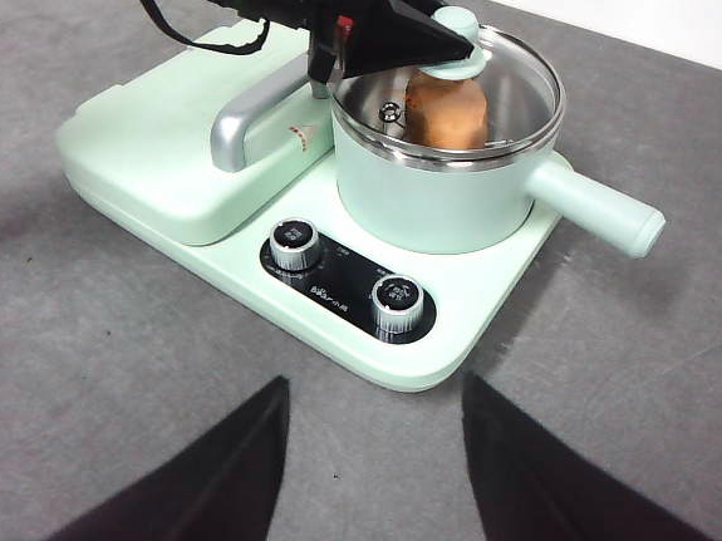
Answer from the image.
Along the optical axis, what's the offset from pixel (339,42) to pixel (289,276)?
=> 60 millimetres
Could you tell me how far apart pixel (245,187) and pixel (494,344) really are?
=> 210 millimetres
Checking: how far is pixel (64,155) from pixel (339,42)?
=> 235 millimetres
